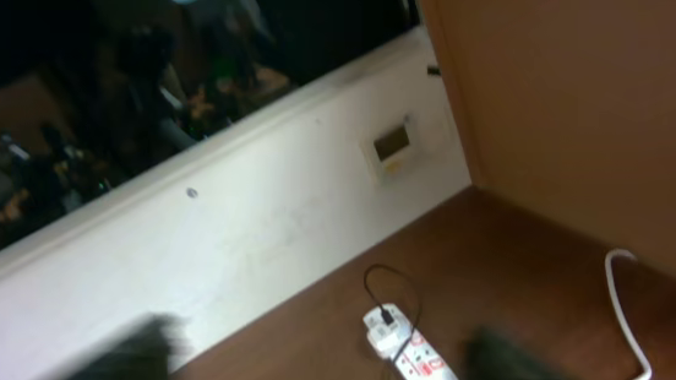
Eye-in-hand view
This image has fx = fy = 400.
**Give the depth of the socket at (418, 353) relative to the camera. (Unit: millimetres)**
641 millimetres

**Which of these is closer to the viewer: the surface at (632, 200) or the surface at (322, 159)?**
the surface at (632, 200)

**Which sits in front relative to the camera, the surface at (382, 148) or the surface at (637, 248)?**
the surface at (637, 248)

